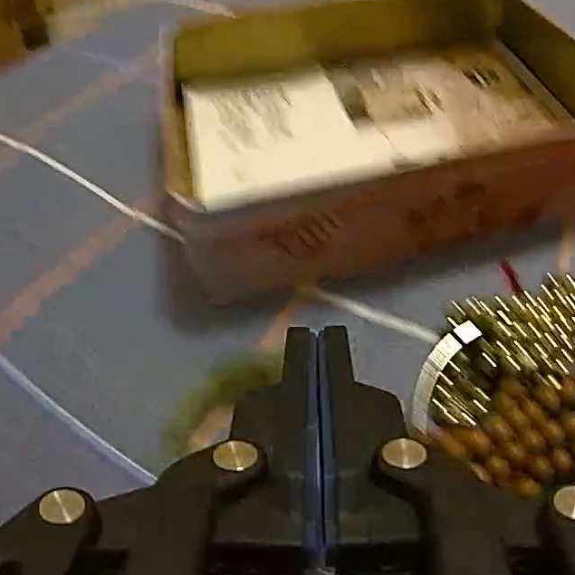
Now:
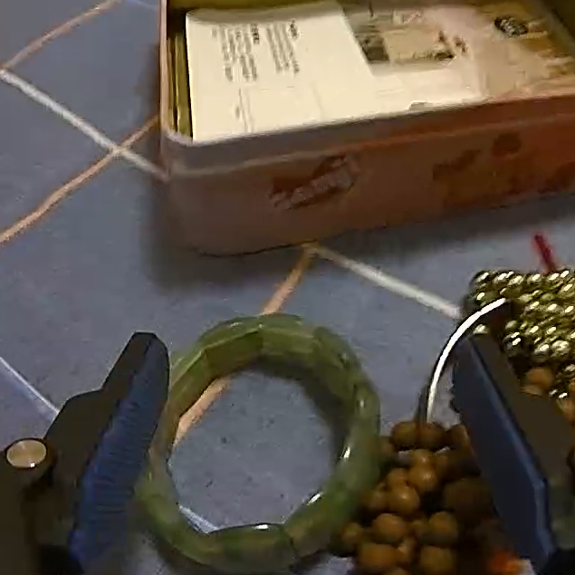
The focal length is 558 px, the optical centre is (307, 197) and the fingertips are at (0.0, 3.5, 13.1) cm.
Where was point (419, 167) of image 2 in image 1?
[397, 213]
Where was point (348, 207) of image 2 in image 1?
[337, 252]
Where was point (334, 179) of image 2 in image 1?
[324, 229]
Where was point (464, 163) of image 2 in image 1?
[437, 208]
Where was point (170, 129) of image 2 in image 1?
[178, 194]
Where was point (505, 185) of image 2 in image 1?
[475, 223]
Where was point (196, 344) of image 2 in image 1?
[208, 379]
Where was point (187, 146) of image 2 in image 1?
[196, 211]
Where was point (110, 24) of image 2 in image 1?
[117, 97]
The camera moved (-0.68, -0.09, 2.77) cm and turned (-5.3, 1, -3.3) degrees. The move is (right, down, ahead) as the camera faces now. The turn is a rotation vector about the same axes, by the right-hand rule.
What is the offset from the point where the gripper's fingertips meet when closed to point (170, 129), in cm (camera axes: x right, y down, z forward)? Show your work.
Match in image 1: (178, 194)
Lens distortion: small
With the camera's turn undone = (178, 194) rotated by (5.3, -1, 3.3) degrees = (169, 134)
Parallax in y = 134 - 129 = 5 px, too small to triangulate
Depth ≈ 14.7 cm
Right of the camera = (x - centre x) * depth / focal length = (170 - 307) * 14.7 / 558 = -3.6 cm
Down from the camera = (y - centre y) * depth / focal length = (129 - 197) * 14.7 / 558 = -1.8 cm
Offset = (right, down, depth) - fingertips = (-3.6, -1.8, 14.7) - (0.0, 3.5, 13.1) = (-3.6, -5.3, 1.6) cm
Between the fingers? no
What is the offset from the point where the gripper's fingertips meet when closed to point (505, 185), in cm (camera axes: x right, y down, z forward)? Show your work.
Match in image 1: (475, 223)
Lens distortion: too large to triangulate
Depth ≈ 18.1 cm
Right of the camera ≈ 6.7 cm
Down from the camera ≈ -0.4 cm
Offset = (right, down, depth) - fingertips = (6.7, -0.4, 18.1) - (0.0, 3.5, 13.1) = (6.7, -3.9, 5.0) cm
Between the fingers? no
